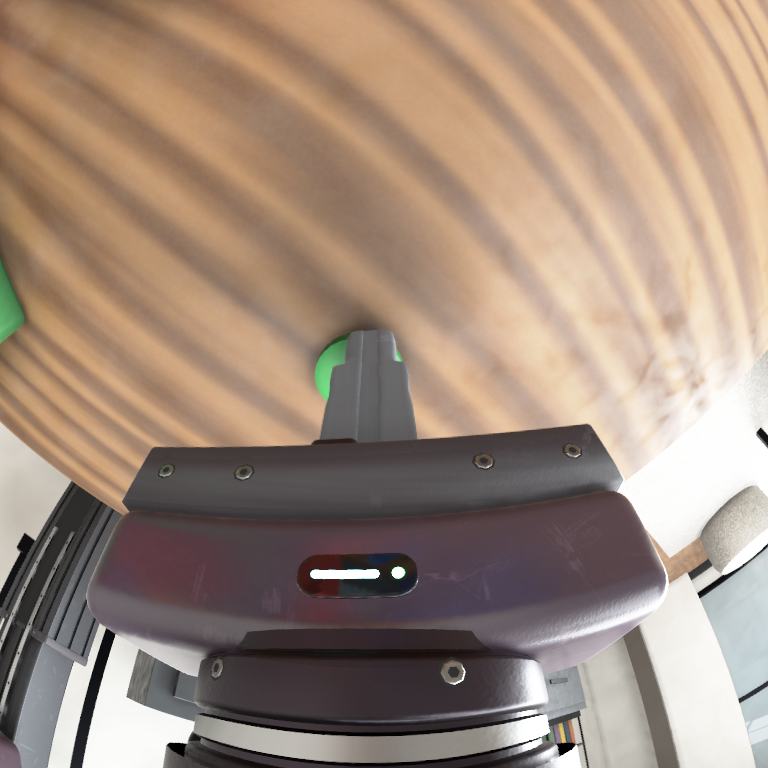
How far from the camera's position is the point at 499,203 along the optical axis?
0.14 metres

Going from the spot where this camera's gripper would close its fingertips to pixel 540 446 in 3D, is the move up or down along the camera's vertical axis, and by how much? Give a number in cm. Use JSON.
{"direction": "down", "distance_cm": 2.9}

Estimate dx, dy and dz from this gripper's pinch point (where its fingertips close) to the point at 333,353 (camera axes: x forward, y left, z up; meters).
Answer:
(0.003, 0.018, -0.001)

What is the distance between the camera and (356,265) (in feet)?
0.49

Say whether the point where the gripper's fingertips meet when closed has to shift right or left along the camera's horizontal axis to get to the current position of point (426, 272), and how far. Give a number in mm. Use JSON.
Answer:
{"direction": "right", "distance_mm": 24}

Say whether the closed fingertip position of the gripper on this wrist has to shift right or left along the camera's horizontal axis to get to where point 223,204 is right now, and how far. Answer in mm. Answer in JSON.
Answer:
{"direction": "left", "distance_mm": 64}

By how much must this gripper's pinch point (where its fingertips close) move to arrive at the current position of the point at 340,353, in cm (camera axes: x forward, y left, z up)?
(0.2, 1.5, -0.2)

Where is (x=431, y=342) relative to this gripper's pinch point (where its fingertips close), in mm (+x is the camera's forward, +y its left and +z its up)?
(9, -28, 4)

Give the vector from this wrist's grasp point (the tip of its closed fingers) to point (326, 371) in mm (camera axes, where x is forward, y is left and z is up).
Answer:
(7, 22, -10)

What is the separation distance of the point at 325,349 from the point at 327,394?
0.02m

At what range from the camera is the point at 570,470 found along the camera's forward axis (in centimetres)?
6.6

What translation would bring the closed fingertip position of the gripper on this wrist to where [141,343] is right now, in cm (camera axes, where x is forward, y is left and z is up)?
(0.4, 12.8, 0.7)

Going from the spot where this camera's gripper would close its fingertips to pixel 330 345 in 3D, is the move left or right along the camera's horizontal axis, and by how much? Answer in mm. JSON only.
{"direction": "left", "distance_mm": 19}

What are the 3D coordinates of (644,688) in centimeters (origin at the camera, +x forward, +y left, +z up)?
(201.0, -261.2, -305.3)

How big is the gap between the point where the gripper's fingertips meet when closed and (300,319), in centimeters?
3.6

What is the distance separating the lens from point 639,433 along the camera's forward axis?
21.2 centimetres

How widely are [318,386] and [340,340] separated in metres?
0.03

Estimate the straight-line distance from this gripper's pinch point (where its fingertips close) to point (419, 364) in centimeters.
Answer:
2.8

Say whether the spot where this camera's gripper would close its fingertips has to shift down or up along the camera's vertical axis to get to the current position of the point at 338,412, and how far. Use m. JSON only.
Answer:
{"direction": "down", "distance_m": 0.024}
